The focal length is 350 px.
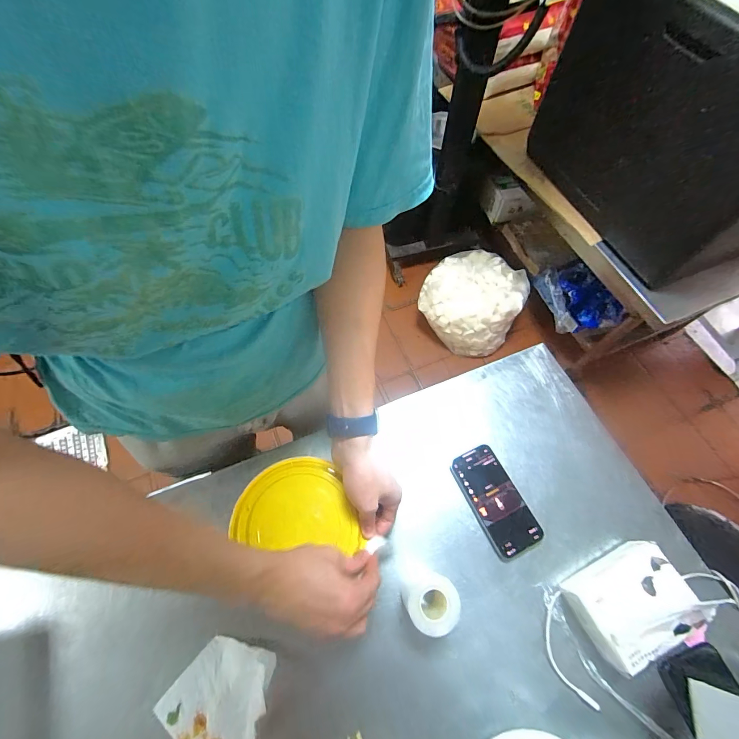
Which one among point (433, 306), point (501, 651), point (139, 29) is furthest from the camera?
point (433, 306)

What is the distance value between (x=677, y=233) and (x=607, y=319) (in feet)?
1.351

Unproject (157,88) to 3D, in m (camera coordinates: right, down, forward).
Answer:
(-0.094, -0.125, 0.157)

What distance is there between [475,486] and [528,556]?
0.109 m

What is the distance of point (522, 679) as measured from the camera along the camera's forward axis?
1.385 ft

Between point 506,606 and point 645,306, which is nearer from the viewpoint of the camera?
point 506,606

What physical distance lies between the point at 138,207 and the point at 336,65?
13.6 centimetres

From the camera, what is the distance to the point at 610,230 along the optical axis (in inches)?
41.96

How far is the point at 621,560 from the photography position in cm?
44.1

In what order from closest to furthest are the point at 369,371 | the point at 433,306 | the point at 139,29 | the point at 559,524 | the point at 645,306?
the point at 139,29 → the point at 369,371 → the point at 559,524 → the point at 645,306 → the point at 433,306

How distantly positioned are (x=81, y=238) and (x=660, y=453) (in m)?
2.025

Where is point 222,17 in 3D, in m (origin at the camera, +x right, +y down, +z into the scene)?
(-0.064, -0.155, 0.156)

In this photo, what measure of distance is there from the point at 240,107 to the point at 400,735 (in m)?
0.594

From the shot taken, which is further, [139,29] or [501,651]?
[501,651]

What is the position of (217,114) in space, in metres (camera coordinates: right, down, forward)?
(-0.077, -0.129, 0.180)

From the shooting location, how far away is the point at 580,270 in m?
1.359

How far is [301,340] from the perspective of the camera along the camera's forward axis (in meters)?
0.415

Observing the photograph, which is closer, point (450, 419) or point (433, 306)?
point (450, 419)

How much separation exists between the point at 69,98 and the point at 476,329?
4.454ft

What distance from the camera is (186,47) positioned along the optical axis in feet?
0.506

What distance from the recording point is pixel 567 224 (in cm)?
117.0

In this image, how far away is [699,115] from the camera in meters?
0.801

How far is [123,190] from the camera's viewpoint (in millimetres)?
180
